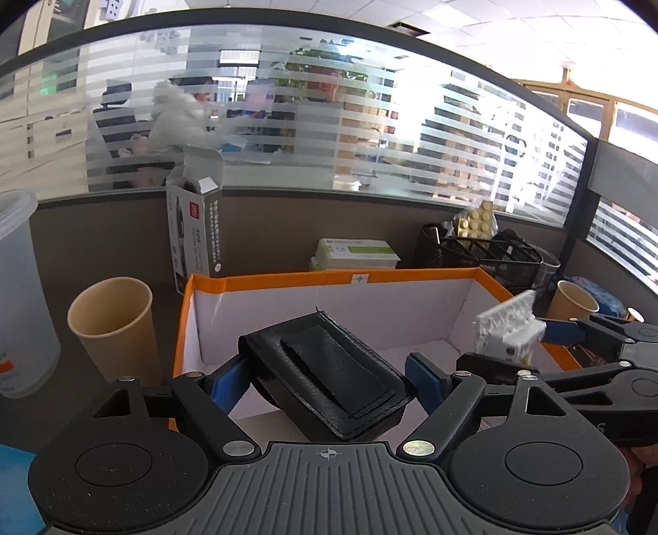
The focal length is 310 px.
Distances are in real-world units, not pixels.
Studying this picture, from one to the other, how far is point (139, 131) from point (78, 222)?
0.14 m

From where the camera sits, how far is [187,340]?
0.19 meters

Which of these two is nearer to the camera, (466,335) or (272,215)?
(466,335)

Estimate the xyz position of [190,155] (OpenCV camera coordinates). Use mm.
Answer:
(-153, -139, 289)

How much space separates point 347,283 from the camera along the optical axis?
0.26 meters

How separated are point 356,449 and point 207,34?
1.226 ft

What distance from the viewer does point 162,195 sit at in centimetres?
30.8

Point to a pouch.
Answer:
(330, 380)

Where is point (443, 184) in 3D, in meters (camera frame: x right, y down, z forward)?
(0.158, -0.138, 0.395)

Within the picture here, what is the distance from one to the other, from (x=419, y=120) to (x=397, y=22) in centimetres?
461.8

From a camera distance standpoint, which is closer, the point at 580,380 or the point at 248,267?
the point at 580,380

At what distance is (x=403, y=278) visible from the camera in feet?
0.91

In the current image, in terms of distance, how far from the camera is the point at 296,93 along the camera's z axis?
0.962 feet

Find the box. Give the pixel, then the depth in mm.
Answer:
(330, 279), 254 mm

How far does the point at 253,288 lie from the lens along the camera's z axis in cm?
23.5

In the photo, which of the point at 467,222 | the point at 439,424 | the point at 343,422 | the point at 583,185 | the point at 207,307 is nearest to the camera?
the point at 439,424

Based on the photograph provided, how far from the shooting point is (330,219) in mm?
379

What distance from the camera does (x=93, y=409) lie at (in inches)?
2.64

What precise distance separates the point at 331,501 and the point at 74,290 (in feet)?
1.47
